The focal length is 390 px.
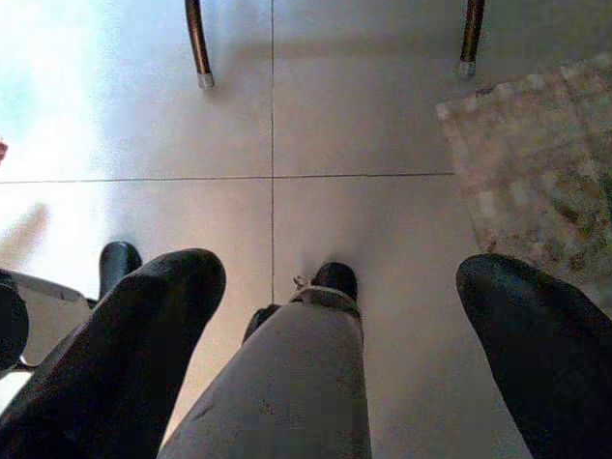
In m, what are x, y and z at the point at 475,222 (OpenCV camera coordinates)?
(0.263, -0.011, 0.609)

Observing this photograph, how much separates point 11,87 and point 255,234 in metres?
0.492

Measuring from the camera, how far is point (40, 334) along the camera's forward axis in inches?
13.90

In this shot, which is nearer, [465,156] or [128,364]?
[128,364]

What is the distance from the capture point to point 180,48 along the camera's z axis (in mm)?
639

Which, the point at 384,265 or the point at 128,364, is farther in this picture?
the point at 384,265

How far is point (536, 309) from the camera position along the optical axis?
73 mm

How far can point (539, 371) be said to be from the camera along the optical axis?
0.072 m

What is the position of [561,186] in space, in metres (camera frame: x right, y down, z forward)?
(0.394, -0.067, 0.602)

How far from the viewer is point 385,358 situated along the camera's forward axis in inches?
23.69

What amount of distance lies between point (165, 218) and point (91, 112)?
0.727 feet

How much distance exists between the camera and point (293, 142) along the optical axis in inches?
24.42

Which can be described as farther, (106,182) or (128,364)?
(106,182)

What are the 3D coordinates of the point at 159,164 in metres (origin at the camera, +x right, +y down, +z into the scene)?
(-0.239, -0.106, 0.636)

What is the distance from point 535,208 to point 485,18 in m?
0.309

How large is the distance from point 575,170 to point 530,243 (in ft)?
0.436

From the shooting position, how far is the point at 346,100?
61.6 centimetres

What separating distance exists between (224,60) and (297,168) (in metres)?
0.215

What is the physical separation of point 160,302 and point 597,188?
27.96 inches

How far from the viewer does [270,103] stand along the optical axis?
62.4cm

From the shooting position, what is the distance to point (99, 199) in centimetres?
64.2
